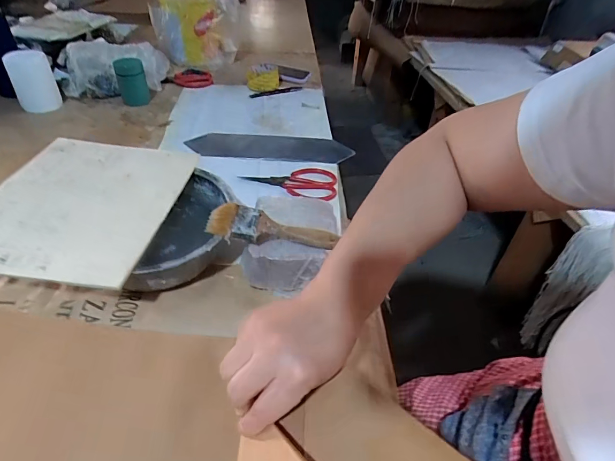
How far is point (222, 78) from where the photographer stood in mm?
1158

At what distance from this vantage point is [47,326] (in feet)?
1.045

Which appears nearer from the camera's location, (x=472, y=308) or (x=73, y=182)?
(x=73, y=182)

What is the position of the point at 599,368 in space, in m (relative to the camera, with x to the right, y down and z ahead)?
(0.161, 0.077, 0.218)

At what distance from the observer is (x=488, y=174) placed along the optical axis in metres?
0.334

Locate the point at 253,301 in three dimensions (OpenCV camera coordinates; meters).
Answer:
(-0.070, 0.092, 0.490)

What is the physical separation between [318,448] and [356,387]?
0.167ft

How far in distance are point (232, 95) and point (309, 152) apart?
26.2cm

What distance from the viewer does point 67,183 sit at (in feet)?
1.712

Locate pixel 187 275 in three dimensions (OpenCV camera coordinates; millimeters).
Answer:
(-150, 56, 470)

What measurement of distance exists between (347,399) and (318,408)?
0.023 meters

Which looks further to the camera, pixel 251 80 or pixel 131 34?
pixel 131 34

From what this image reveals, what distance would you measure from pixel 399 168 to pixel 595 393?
0.227 metres

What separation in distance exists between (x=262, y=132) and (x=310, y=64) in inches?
26.49

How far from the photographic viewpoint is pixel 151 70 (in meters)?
0.950

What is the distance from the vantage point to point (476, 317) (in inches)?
52.07

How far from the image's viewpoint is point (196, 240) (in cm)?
49.1

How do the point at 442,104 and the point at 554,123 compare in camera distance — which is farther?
the point at 442,104

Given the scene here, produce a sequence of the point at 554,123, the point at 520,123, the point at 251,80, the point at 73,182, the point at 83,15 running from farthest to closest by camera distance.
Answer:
the point at 83,15 > the point at 251,80 > the point at 73,182 > the point at 520,123 > the point at 554,123

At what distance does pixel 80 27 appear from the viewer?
1.137 meters

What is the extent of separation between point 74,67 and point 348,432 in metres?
0.997

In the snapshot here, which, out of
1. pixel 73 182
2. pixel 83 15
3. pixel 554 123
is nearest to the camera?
pixel 554 123

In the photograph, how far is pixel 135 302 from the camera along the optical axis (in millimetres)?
464
